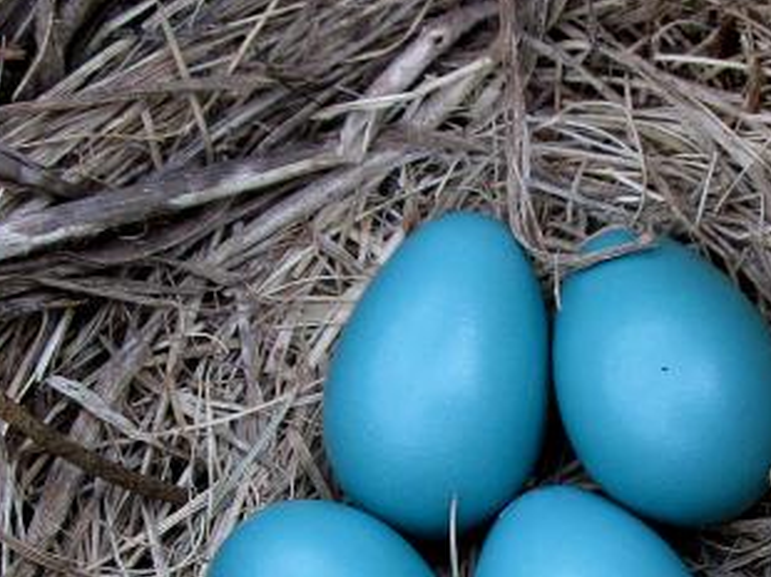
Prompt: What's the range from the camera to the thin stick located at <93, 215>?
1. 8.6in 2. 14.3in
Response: 1.

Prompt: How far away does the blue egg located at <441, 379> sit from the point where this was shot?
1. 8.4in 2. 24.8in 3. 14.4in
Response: 1.

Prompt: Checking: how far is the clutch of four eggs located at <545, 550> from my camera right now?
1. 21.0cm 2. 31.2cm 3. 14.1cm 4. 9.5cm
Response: 1.

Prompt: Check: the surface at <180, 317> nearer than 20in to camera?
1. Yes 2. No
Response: 1.

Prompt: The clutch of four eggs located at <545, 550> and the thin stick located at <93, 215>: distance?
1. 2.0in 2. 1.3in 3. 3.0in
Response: 1.

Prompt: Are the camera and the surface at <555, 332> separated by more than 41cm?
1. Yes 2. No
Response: 2.

